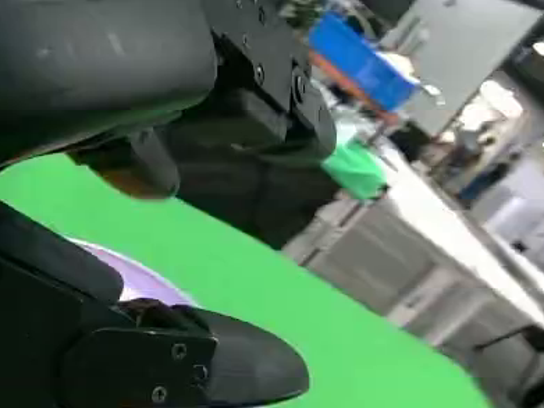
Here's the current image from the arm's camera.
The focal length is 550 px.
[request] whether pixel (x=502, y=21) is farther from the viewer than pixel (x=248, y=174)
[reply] yes
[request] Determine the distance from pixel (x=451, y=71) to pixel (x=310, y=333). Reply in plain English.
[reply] Roughly 3.6 ft in a straight line.
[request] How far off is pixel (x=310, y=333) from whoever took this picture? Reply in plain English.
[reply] About 1.7 ft from the camera.
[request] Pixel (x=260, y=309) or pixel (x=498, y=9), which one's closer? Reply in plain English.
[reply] Pixel (x=260, y=309) is nearer the lens.
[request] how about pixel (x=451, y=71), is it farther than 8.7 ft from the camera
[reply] no
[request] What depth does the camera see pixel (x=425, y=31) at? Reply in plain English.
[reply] Pixel (x=425, y=31) sits about 5.3 ft away.
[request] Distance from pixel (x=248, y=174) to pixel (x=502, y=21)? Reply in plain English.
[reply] Estimated: 2.5 ft.
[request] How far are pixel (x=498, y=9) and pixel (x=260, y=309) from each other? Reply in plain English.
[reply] My estimate is 4.0 ft.
